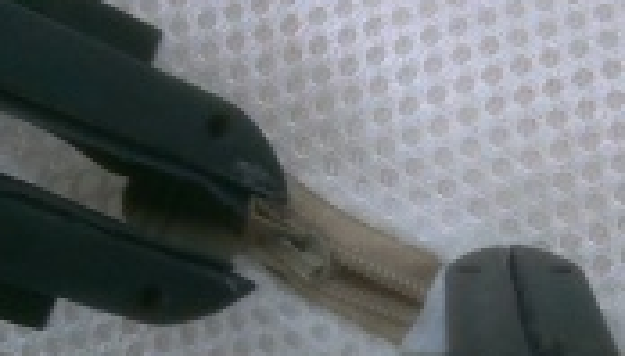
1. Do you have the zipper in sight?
yep
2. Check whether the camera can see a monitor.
nope
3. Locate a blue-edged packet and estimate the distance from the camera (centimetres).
This photo doesn't show any blue-edged packet.
